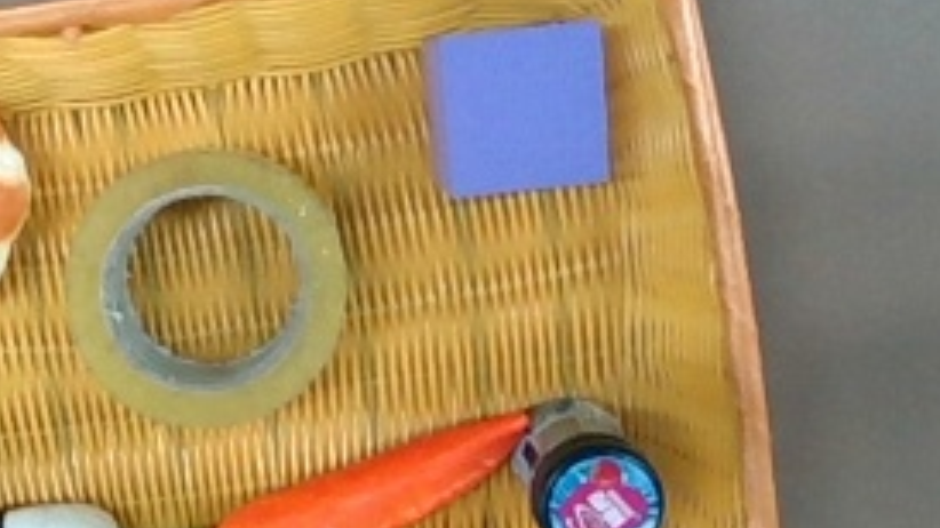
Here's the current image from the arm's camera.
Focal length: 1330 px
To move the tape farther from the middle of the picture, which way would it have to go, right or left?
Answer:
Left.
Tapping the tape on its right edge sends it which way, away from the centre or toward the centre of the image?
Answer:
Away from the centre.
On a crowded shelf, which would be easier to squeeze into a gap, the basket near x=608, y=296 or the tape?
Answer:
The tape.
